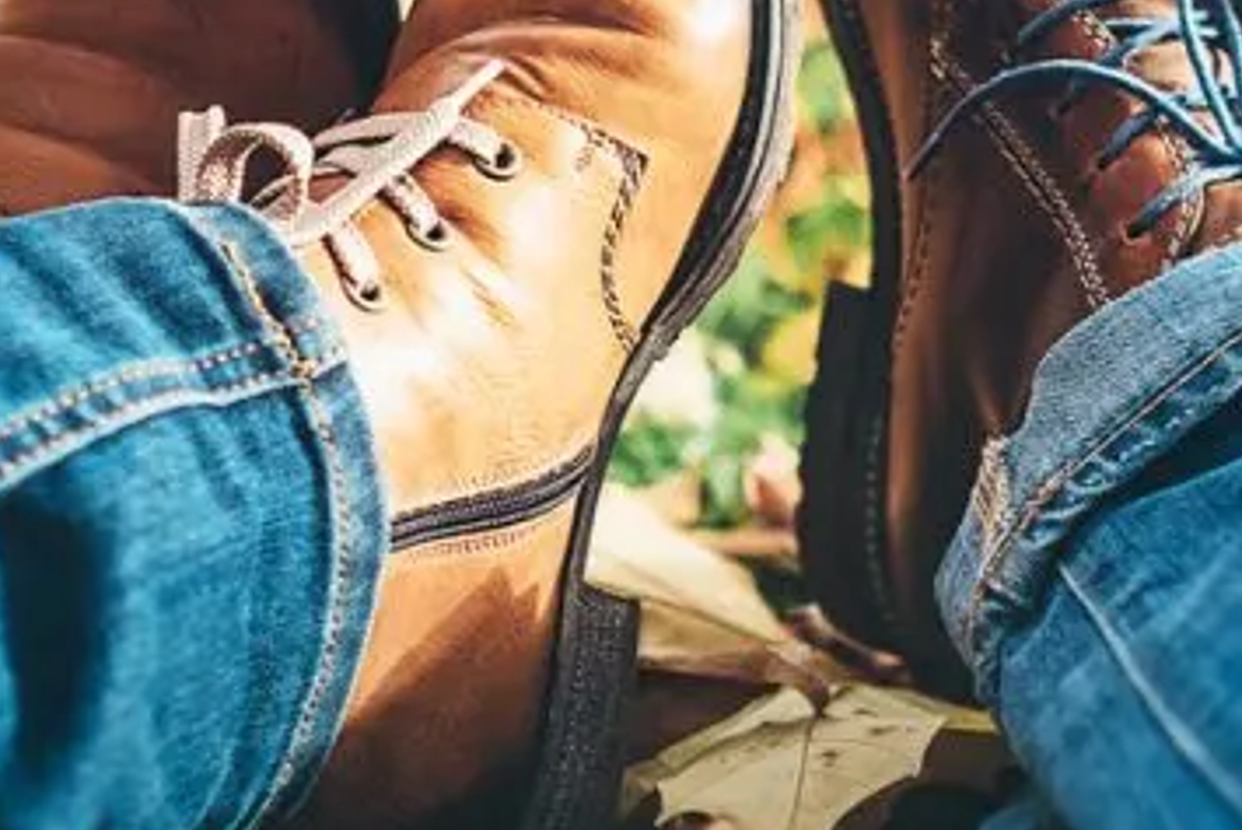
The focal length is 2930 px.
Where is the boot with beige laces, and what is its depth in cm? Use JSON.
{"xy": [526, 281], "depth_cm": 57.2}
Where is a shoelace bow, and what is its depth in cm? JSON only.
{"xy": [1229, 106], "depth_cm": 64.0}
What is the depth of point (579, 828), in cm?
53.6
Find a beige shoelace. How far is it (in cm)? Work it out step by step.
Pixel: (341, 155)
Endpoints: (180, 187), (519, 159)
Apparent span = sqrt((519 - 180)^2 + (187 - 159)^2) = 340 px
Physical span: about 6.6 cm
Depth = focal length * physical span / apparent span = 2930 * 6.6 / 340 = 56.9 cm
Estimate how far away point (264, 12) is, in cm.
70.8
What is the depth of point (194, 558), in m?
0.45
